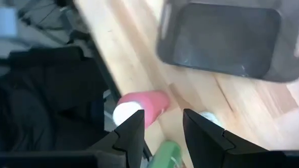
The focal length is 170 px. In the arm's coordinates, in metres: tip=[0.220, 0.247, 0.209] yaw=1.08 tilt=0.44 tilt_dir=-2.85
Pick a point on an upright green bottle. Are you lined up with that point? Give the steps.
Upright green bottle: at (165, 160)
Where the gripper would land: (193, 95)
Offset right in the picture ~ -0.032 m
Offset up in the picture ~ -0.092 m
Picture right, in the arm's axes = (cos(yaw), sin(yaw)) = (cos(1.08), sin(1.08)) = (0.471, 0.882)
Picture up, in the arm's axes = (-sin(yaw), cos(yaw)) = (-0.882, 0.471)
Move = offset right * picture right + offset up * picture up = -0.032 * (0.471, 0.882) + (-0.092) * (-0.882, 0.471) = (0.066, -0.072) m
New position = tip + move = (0.220, 0.247) + (0.066, -0.072) = (0.286, 0.175) m
Distance to move = sqrt(0.066**2 + (-0.072)**2) = 0.098 m
Lined up (within 0.02 m)? 0.098 >= 0.02, so no
